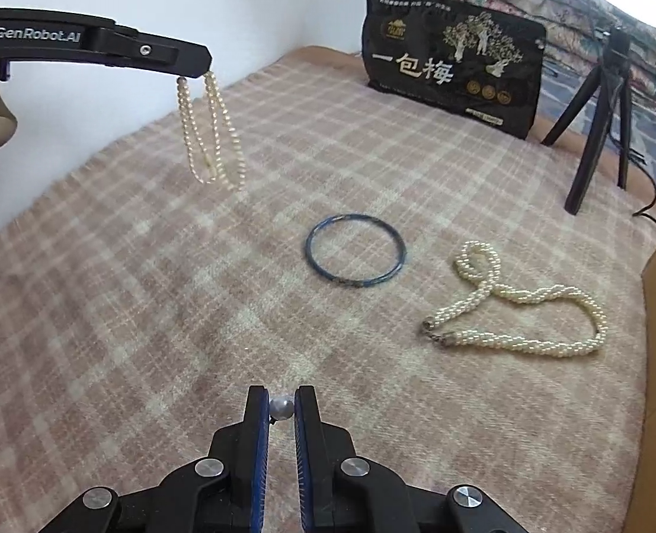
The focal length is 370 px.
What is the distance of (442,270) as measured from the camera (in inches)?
9.54

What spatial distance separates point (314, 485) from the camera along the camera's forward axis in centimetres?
6.8

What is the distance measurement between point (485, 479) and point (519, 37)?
42.3cm

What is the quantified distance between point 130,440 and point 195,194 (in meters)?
0.214

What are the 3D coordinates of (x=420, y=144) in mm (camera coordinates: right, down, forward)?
(97, -126, 355)

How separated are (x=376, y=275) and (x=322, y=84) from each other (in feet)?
1.163

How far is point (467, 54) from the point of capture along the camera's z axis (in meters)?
0.361

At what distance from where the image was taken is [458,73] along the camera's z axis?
1.242 feet

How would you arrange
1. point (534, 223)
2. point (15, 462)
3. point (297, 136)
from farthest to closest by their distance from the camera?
point (297, 136), point (534, 223), point (15, 462)

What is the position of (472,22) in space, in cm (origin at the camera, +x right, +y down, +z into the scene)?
(17.7, -28.7, 33.2)

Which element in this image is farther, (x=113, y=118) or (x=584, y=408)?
(x=113, y=118)

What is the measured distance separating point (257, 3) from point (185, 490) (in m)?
0.612

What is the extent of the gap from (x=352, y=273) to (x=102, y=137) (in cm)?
37.9

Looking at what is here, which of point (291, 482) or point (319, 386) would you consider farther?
point (319, 386)

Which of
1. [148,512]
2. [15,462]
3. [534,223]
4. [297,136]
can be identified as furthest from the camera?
[297,136]

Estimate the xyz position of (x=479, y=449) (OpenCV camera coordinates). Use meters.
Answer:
(0.081, 0.091, 0.160)

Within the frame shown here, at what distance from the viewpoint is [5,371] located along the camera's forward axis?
0.619 feet

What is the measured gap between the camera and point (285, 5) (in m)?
0.497

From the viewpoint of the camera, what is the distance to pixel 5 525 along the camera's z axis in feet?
0.371

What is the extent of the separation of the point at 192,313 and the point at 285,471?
0.116 meters

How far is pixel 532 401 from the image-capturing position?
17.5cm

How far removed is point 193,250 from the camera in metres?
0.259

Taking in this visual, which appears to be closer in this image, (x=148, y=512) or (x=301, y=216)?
(x=148, y=512)
